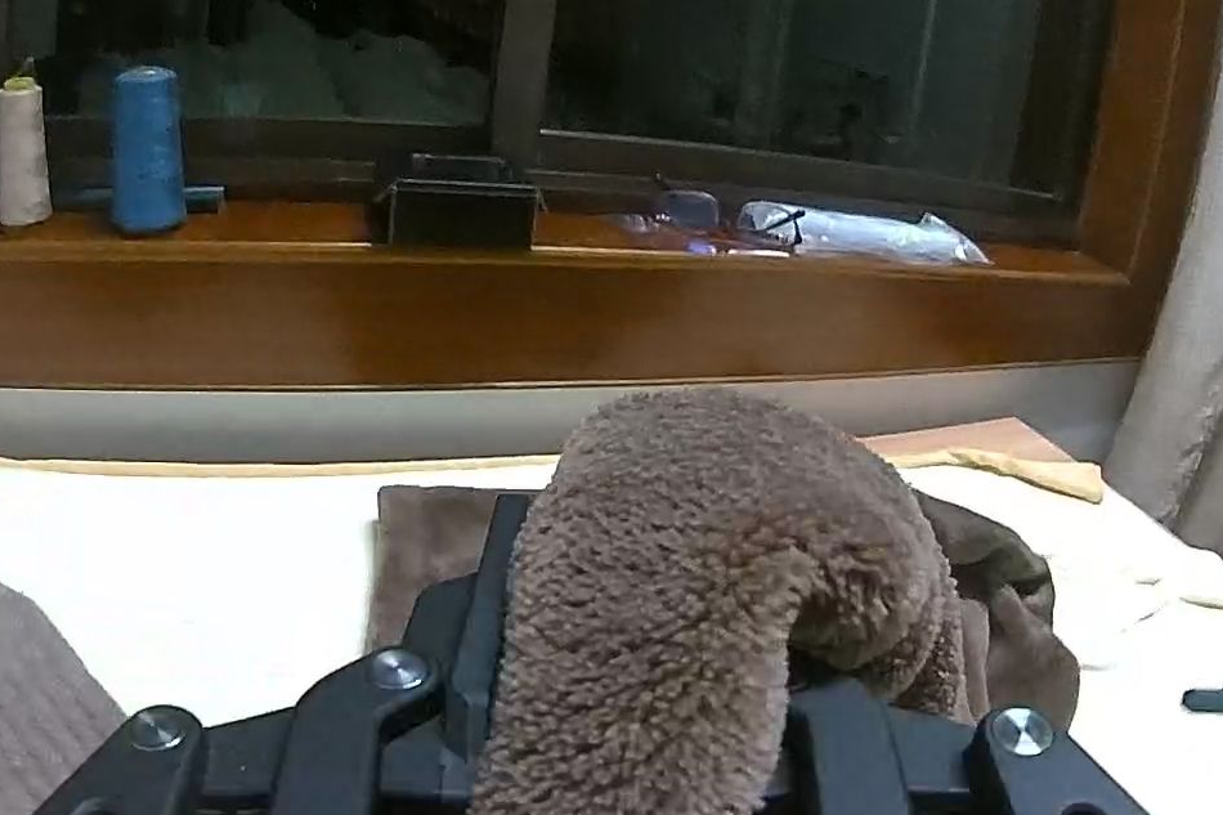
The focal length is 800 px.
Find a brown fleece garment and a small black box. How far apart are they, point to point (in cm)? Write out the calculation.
Brown fleece garment: at (703, 532), depth ≈ 8.1 cm
Small black box: at (446, 201), depth ≈ 56.7 cm
Difference in the image plane ≈ 14.4 cm
Depth difference = 56.7 − 8.1 = 48.6 cm
Total distance = √(difference in the image plane² + depth difference²) = √(14.4² + 48.6²) = 50.7 cm
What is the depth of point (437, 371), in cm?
60.7
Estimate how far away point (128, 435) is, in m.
0.534
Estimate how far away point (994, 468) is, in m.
0.637
